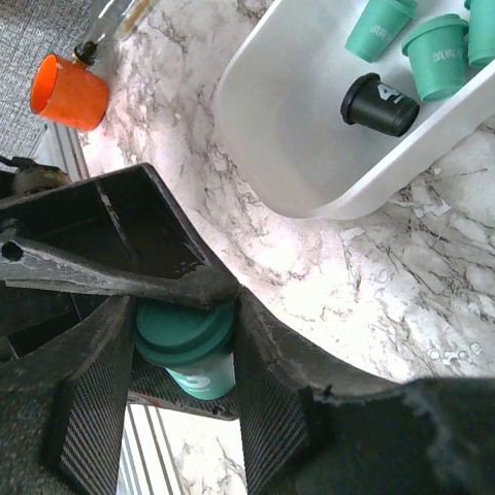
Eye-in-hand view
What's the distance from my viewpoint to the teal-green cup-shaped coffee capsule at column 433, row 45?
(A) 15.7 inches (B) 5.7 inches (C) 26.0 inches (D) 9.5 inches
D

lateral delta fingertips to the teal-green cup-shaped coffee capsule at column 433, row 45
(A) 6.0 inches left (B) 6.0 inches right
B

